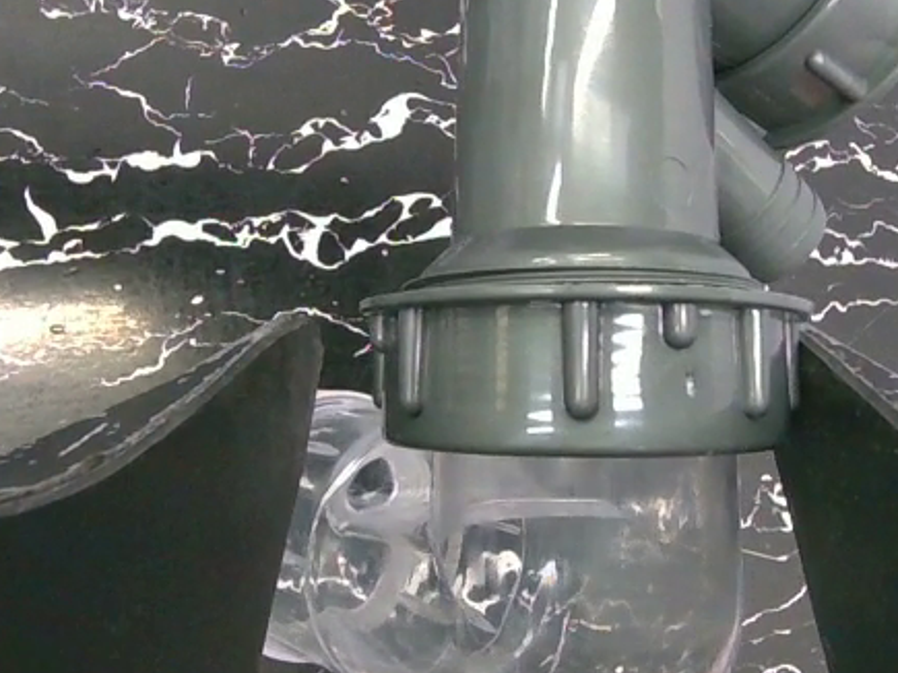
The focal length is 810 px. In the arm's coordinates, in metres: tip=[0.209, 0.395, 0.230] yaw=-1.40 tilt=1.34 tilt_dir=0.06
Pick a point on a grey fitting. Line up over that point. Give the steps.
Grey fitting: at (826, 11)
Going straight down, the gripper lands at: (529, 326)
Offset right in the image: about 0.036 m
Offset up in the image: about 0.049 m
Image right, in the arm's axes = (cos(yaw), sin(yaw)) = (cos(-1.40), sin(-1.40)) = (0.170, -0.985)
Image up, in the arm's axes = (-sin(yaw), cos(yaw)) = (0.985, 0.170)
Move = offset right * image right + offset up * image up = 0.036 * (0.170, -0.985) + 0.049 * (0.985, 0.170) = (0.054, -0.027) m
Goal = tip + move = (0.209, 0.395) + (0.054, -0.027) = (0.263, 0.368) m
Distance to move = sqrt(0.054^2 + (-0.027)^2) = 0.060 m
Lined up before moving (within 0.02 m)? 0.060 >= 0.02, so no
